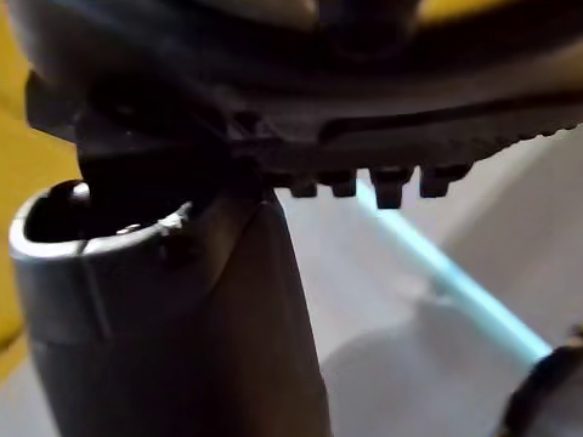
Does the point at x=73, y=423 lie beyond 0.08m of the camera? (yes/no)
no
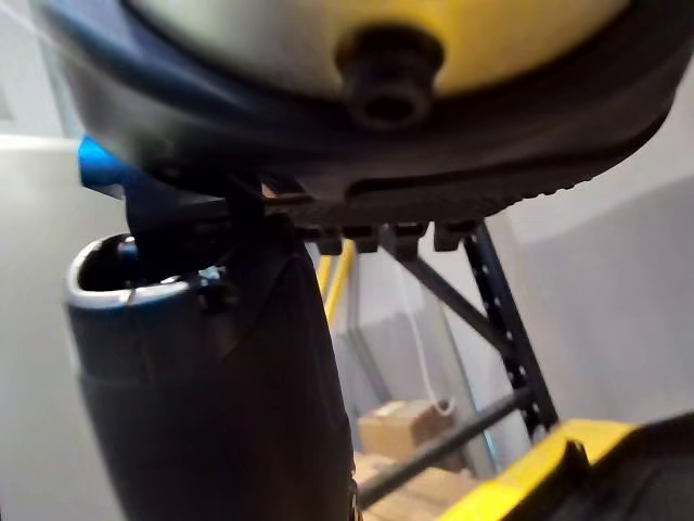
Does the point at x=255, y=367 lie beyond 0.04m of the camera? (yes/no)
yes
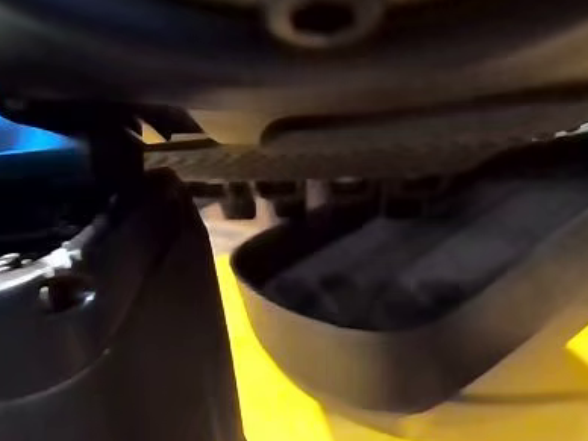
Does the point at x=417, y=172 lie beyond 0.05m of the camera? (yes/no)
yes
